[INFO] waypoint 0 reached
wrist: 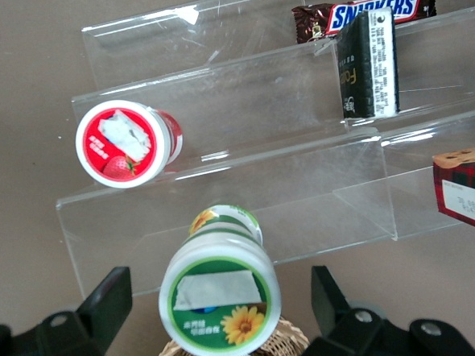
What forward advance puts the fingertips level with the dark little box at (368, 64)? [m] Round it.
0.08 m
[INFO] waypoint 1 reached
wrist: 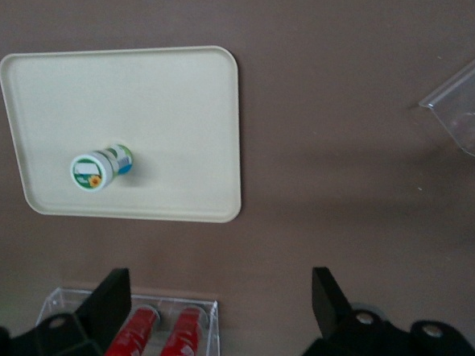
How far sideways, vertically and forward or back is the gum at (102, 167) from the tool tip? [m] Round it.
0.18 m to the left, 0.01 m up, 0.27 m forward
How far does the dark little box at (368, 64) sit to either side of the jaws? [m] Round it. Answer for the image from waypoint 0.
0.10 m to the right
